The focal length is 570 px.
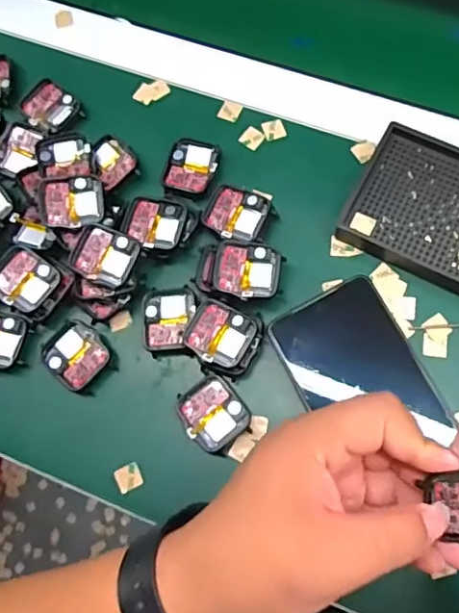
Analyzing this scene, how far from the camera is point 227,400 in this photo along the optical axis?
0.376m

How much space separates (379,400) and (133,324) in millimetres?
210

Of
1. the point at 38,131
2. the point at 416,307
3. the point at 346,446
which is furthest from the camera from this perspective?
the point at 38,131

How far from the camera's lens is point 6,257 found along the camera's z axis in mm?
416

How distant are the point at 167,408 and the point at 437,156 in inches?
10.01

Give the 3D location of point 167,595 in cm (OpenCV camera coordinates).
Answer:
(-2.5, 12.2, 25.2)

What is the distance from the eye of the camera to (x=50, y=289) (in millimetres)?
413

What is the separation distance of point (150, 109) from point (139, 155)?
0.155 ft

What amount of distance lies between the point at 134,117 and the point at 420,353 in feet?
0.916

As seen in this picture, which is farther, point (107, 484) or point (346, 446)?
point (107, 484)

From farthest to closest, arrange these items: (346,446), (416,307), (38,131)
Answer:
(38,131), (416,307), (346,446)

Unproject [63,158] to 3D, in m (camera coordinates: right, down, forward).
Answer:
(-0.120, -0.111, 0.435)

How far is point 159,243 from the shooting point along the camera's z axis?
40.0 centimetres

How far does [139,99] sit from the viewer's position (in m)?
0.455

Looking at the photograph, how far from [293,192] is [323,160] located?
0.114 feet

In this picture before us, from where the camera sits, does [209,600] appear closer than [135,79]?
Yes

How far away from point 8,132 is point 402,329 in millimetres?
330

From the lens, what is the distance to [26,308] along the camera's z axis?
0.409 meters

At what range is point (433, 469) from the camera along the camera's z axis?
9.47 inches

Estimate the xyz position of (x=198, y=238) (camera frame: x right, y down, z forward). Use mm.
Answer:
(-20, -49, 407)

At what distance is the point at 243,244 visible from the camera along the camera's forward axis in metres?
0.380

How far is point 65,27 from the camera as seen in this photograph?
0.488 meters

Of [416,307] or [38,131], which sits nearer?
[416,307]
